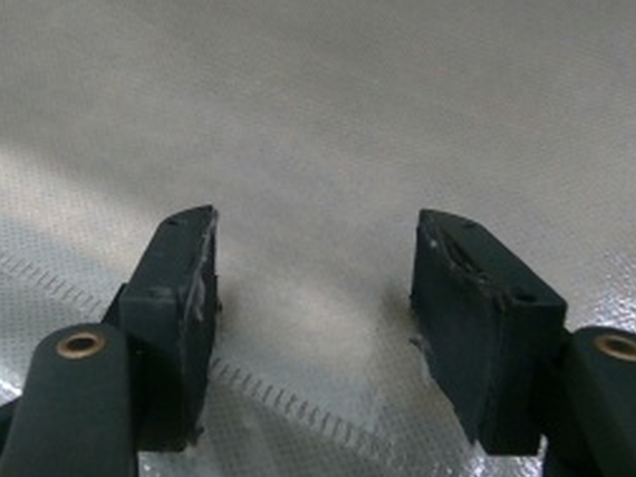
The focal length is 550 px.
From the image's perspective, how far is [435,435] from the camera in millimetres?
88

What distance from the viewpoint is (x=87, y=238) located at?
0.11 meters

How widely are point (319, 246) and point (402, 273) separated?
0.052ft

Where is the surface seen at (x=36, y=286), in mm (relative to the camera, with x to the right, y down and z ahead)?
(-59, 10, 111)

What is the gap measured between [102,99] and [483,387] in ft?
0.38

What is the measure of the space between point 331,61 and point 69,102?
0.230 feet

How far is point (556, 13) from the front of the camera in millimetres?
168

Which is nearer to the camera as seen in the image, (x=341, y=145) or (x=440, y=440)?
(x=440, y=440)

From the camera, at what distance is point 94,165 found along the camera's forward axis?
0.421ft

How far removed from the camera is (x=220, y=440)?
84 millimetres

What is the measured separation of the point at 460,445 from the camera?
8.7 centimetres

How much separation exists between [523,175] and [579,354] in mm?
60

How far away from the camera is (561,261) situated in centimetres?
10.5

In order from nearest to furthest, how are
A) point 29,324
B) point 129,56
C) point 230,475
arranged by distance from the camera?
point 230,475
point 29,324
point 129,56

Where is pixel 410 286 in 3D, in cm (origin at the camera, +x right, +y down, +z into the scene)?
(1.6, 0.8, 10.0)

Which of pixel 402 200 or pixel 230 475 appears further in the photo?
pixel 402 200

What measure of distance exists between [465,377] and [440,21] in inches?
4.62

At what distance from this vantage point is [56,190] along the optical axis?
124 millimetres

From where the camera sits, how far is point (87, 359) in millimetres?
61

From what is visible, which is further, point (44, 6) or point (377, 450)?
point (44, 6)

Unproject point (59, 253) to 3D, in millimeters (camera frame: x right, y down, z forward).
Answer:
(-57, 3, 116)

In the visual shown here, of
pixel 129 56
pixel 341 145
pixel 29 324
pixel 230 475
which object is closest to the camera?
pixel 230 475

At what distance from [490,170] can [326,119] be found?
0.04 m
